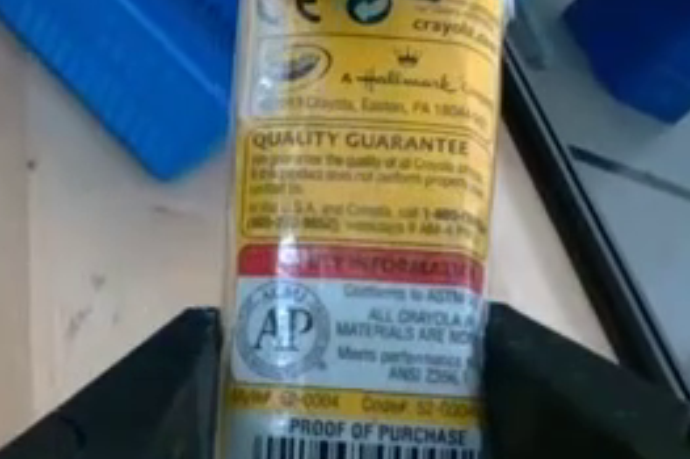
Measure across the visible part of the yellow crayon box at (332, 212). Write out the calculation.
Actual size ~ 3.0 cm
Endpoints: (232, 212), (489, 212)
Size in the image = 489 - 232 = 257 px
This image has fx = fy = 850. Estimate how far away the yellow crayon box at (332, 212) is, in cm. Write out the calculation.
Distance from the camera = focal length * actual size / size in the image = 850 * 3.0 / 257 = 9.9 cm
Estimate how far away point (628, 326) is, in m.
0.425
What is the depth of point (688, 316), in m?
2.410
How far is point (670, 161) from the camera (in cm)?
309.7
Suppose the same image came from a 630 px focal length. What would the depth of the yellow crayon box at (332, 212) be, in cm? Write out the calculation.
Distance from the camera = focal length * actual size / size in the image = 630 * 3.0 / 257 = 7.4 cm
